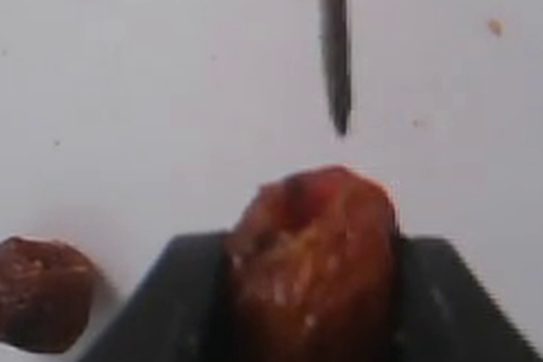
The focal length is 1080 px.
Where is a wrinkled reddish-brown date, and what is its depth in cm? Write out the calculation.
Position in the image: (314, 241)
Endpoints: (232, 306), (391, 306)
Size in pixels = 391 - 232 = 159 px
Physical size: about 1.6 cm
Distance = focal length * physical size / size in pixels = 1080 * 1.6 / 159 = 10.9 cm
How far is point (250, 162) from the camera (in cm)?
23.6
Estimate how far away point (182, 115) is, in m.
0.237
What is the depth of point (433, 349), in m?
0.098
